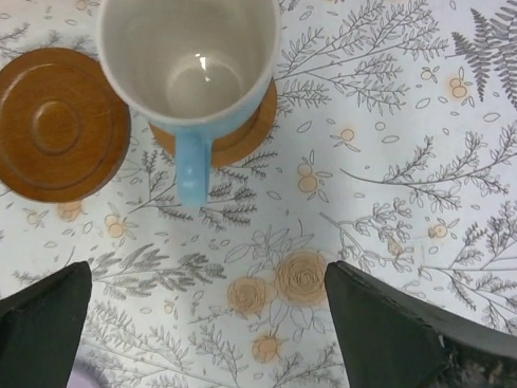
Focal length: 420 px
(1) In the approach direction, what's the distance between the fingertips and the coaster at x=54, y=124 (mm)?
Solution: 158
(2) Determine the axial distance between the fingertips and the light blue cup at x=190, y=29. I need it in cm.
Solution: 16
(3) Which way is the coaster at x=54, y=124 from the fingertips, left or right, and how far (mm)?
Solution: 111 to the left
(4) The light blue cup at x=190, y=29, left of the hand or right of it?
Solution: left
